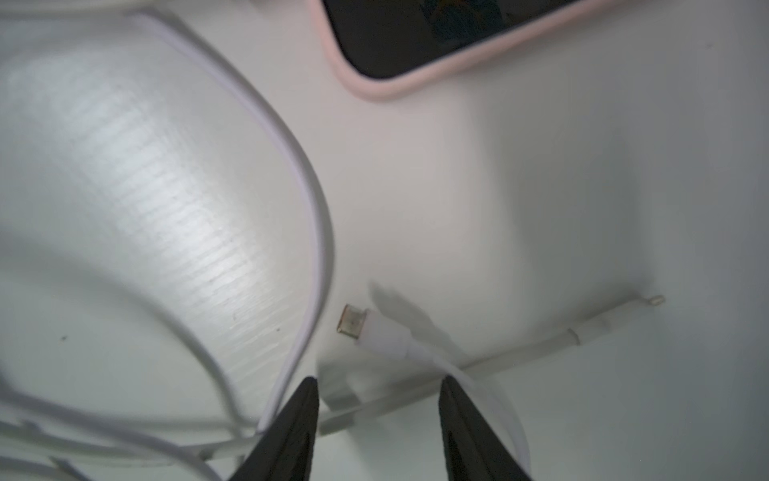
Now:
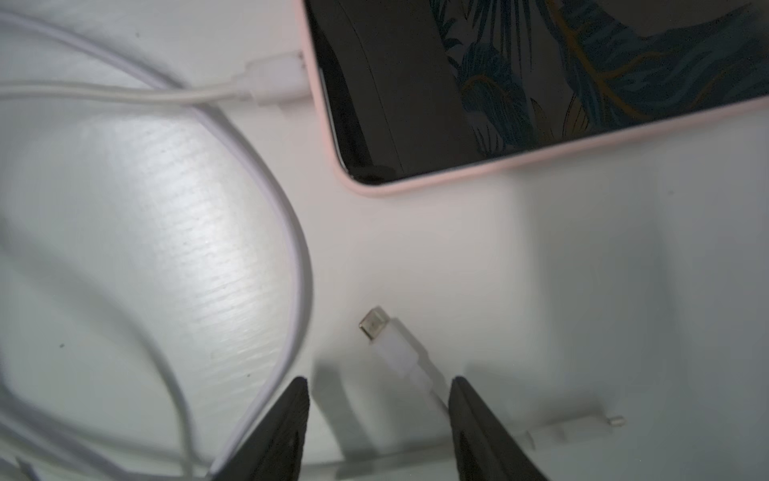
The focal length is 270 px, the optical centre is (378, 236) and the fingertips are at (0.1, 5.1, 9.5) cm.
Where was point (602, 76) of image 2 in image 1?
out of view
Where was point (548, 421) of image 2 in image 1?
[589, 314]
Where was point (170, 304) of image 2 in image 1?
[175, 271]
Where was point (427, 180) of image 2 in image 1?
[433, 70]
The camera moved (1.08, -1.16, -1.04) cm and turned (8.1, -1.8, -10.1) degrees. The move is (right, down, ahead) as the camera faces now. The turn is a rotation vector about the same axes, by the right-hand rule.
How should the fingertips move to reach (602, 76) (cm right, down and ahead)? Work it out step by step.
Same point in image 1: out of view, so can't triangulate
Depth by eye ≈ 8.3 cm
Right of the camera ≈ 6.9 cm
Down from the camera ≈ -4.6 cm
Offset = (right, down, depth) − fingertips = (6.9, -4.6, 8.3) − (0.1, 5.1, 9.5) = (6.8, -9.7, -1.2) cm
Would closing now pinch that exact spot? no
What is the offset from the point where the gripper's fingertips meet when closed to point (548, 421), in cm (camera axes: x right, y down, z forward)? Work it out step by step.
Same point in image 1: (589, 314)
Lens distortion: small
With the camera's turn undone = (589, 314) rotated by (-8.1, 1.8, 10.1) degrees = (595, 401)
Shift in x = 595 − 548 = 47 px
Pixels from centre = 595 − 378 = 217 px
Depth = (focal length × move right − pixels from centre × move ahead) ÷ shift = (270 × 1.08 − 217 × (-1.04)) ÷ 47 = (291.6 − (-225.68)) ÷ 47 = 517.28 ÷ 47 = 11.0 cm
Right of the camera ≈ 7.0 cm
Down from the camera ≈ 7.1 cm
Offset = (right, down, depth) − fingertips = (7.0, 7.1, 11.0) − (0.1, 5.1, 9.5) = (6.9, 2.0, 1.5) cm
Would closing now pinch that exact spot? no
